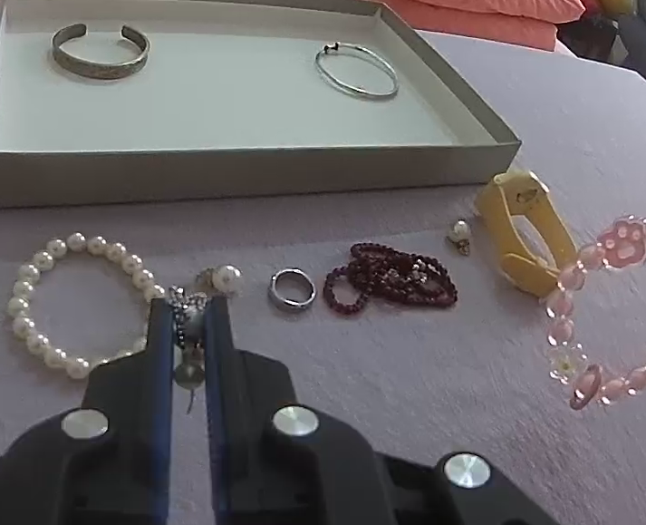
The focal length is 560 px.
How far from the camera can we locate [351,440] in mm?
80

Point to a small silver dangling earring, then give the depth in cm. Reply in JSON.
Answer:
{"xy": [188, 350], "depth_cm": 11.8}

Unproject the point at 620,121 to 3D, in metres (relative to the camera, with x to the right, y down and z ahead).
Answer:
(0.350, -0.142, 0.561)

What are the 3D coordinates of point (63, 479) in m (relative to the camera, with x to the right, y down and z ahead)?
(-0.033, 0.030, 0.065)

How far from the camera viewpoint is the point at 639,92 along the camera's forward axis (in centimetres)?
66.9

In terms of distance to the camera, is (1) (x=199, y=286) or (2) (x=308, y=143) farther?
(2) (x=308, y=143)

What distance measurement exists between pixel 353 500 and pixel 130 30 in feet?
1.214

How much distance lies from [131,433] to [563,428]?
24.3 cm

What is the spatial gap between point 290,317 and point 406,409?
0.220ft

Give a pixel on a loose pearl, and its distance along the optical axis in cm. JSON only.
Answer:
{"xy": [225, 279], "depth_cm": 24.4}

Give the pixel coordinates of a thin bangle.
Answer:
[356, 73]

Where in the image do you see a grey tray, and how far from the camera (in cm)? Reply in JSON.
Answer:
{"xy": [245, 178], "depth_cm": 27.6}

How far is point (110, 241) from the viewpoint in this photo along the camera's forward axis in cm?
24.4

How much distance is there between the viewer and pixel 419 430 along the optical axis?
0.233 meters

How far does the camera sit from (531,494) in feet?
0.747

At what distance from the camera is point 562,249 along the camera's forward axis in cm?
32.8

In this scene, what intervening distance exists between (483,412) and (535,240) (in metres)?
0.144

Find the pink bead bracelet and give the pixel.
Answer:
(626, 314)

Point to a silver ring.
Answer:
(293, 291)

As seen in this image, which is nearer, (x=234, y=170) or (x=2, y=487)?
(x=2, y=487)

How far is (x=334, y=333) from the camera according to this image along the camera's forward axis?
253mm

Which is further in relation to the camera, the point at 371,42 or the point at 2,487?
the point at 371,42

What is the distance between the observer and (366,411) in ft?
0.760
